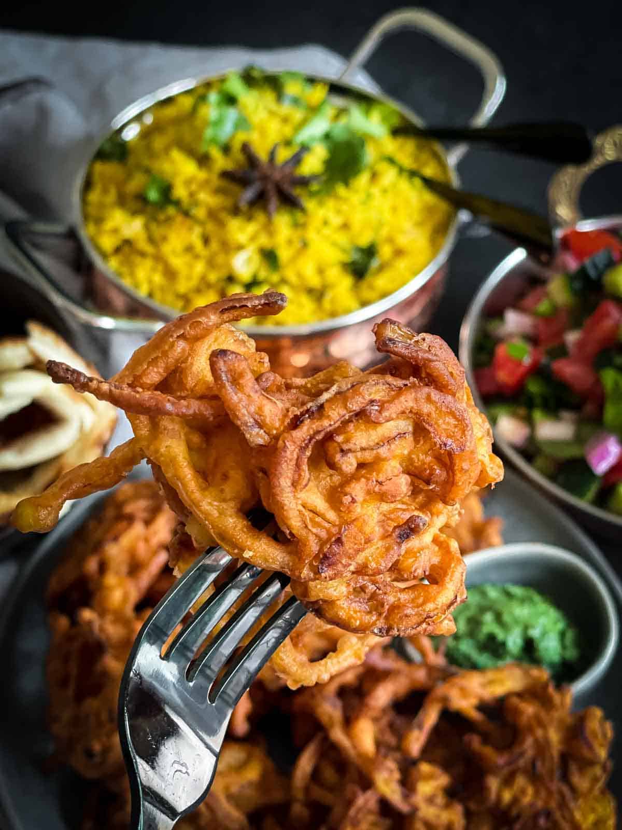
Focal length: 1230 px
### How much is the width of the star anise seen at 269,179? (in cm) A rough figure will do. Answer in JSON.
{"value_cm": 3}

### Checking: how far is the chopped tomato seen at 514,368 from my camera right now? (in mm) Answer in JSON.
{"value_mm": 432}

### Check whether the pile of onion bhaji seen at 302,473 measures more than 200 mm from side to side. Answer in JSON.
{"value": false}

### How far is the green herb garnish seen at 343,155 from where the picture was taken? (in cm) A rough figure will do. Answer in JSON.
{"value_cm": 42}

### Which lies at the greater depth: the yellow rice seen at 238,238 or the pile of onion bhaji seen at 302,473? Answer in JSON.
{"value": "yellow rice"}

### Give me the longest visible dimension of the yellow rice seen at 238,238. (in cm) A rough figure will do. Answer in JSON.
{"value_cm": 12}

